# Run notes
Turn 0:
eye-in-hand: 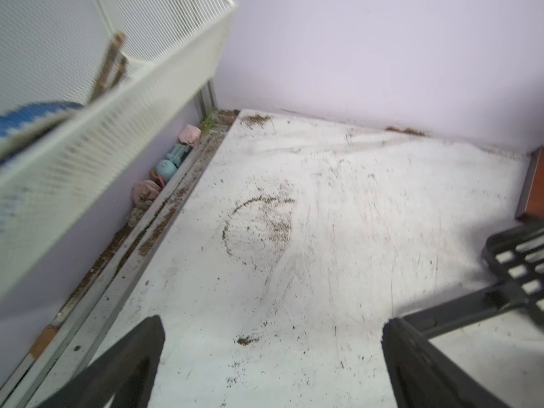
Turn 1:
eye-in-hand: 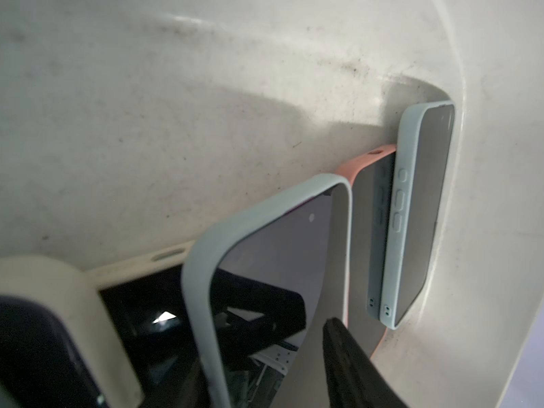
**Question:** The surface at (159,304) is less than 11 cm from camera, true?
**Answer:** yep

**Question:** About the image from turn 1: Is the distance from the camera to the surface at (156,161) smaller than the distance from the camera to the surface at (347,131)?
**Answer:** yep

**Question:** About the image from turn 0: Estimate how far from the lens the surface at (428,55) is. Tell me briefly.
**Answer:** Roughly 31.2 cm from the viewpoint.

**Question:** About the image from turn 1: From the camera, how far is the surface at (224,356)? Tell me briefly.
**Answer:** Close to 7.8 cm.

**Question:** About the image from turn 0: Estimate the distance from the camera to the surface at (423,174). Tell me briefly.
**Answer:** That's 32.5 cm.

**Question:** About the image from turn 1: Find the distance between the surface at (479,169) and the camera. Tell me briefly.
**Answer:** Maybe 17.9 cm.

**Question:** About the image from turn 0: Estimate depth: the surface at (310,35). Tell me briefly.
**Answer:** Estimated at 33.9 cm.

